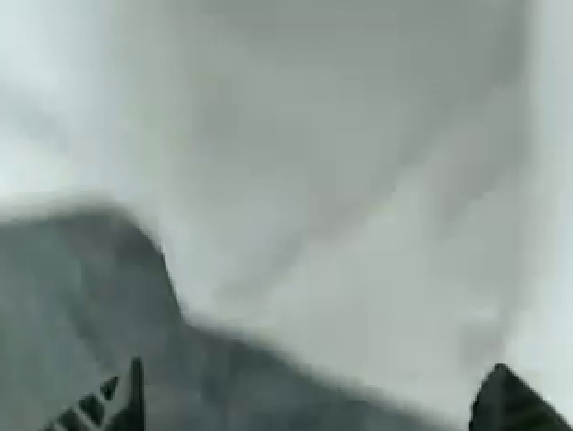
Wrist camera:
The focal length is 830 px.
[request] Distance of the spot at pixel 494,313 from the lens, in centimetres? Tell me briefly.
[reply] Looks like 18.9 cm.
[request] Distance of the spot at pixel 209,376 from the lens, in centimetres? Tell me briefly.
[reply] Looks like 18.1 cm.
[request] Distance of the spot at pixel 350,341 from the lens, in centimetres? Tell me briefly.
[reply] Looks like 18.5 cm.
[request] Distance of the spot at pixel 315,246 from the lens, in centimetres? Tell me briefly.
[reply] Looks like 18.0 cm.
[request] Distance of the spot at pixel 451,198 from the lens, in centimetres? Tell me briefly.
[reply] Looks like 18.4 cm.
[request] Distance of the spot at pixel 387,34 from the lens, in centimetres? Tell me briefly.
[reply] Looks like 17.6 cm.
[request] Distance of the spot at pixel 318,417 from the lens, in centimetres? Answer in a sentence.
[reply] Its depth is about 18.6 cm.
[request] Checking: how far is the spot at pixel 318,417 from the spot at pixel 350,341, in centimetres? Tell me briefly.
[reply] Roughly 1.9 cm in a straight line.
